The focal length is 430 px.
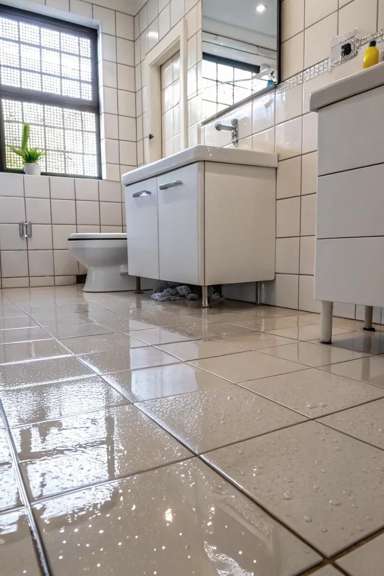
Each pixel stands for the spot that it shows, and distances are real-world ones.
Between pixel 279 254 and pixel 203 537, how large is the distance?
1.90 m

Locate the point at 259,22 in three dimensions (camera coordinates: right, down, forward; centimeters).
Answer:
(34, -133, 225)

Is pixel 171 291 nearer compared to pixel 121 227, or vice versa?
pixel 171 291

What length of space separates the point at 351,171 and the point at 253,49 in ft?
4.62

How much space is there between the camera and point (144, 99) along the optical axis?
3.73m

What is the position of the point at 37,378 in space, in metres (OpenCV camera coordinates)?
(-0.37, 0.22, 1.03)

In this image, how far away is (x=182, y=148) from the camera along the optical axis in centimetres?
317

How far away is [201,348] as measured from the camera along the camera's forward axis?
1.31m

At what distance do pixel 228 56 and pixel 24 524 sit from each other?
2.63m

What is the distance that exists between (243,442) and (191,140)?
2686 millimetres

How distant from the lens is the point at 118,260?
3097mm

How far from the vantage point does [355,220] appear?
1235 millimetres

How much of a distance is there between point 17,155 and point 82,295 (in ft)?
5.12

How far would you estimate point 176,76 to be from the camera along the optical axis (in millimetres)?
3350

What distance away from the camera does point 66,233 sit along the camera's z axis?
3.68m

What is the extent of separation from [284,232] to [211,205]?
1.36ft

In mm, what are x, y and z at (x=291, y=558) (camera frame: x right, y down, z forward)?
(96, 262, 400)

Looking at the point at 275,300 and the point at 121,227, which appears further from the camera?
the point at 121,227

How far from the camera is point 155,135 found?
12.0 feet

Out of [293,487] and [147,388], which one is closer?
[293,487]

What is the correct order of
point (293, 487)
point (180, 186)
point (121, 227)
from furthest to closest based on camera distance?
1. point (121, 227)
2. point (180, 186)
3. point (293, 487)

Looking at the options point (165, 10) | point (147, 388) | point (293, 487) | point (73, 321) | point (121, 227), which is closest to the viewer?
point (293, 487)

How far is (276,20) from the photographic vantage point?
216cm
